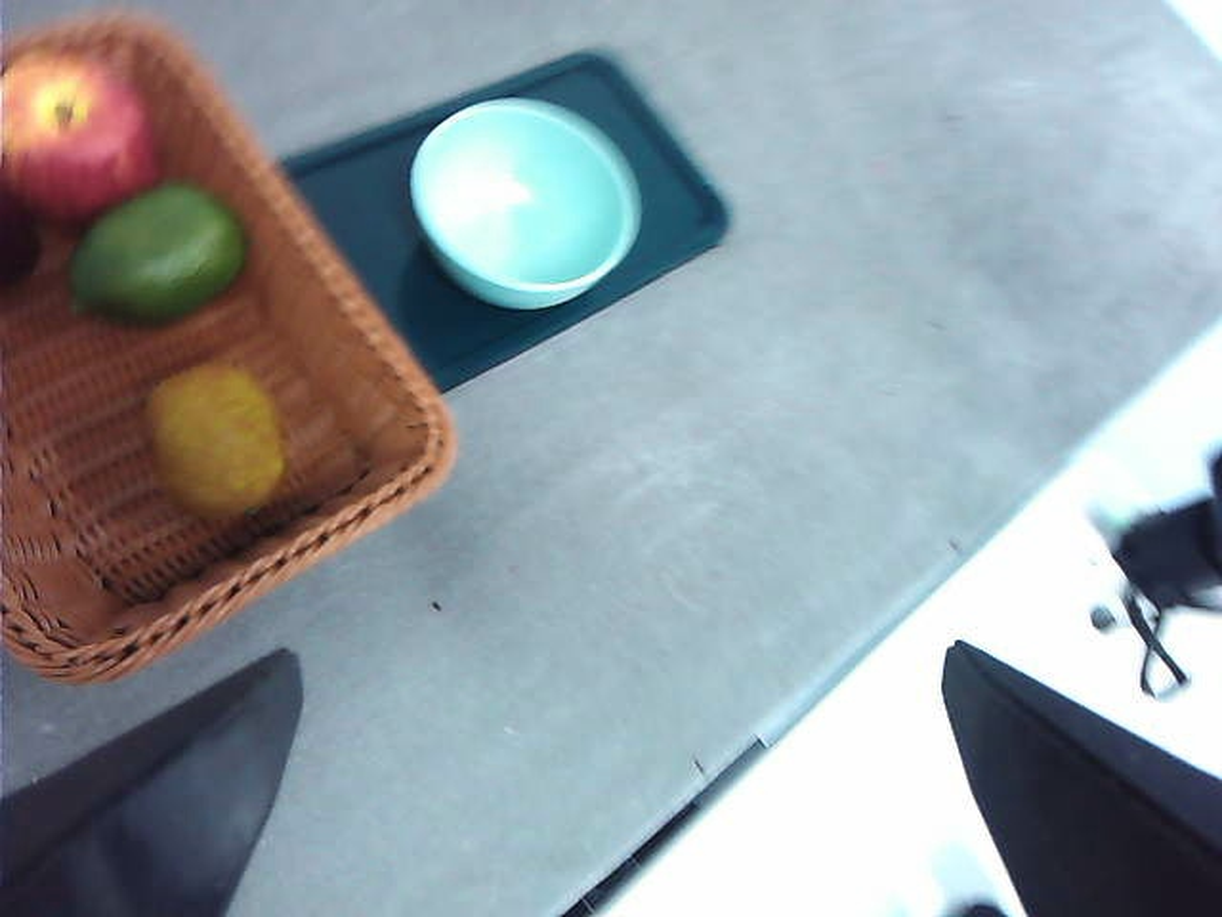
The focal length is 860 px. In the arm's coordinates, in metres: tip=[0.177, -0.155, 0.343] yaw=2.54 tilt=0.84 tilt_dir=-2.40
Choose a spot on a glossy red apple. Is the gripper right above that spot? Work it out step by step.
Glossy red apple: pixel (75, 132)
Where the gripper would land: (460, 823)
Offset right in the image ≈ -0.200 m
Offset up in the image ≈ 0.279 m
Image right, in the arm's axes = (cos(yaw), sin(yaw)) = (cos(2.54), sin(2.54)) = (-0.824, 0.566)
Image up, in the arm's axes = (-sin(yaw), cos(yaw)) = (-0.566, -0.824)
Move = offset right × image right + offset up × image up = -0.200 × (-0.824, 0.566) + 0.279 × (-0.566, -0.824) = (0.007, -0.343) m
Goal = tip + move = (0.177, -0.155) + (0.007, -0.343) = (0.184, -0.498) m
Distance to move = √(0.007² + (-0.343)²) = 0.343 m
Lined up (within 0.02 m)? 0.343 ≥ 0.02, so no
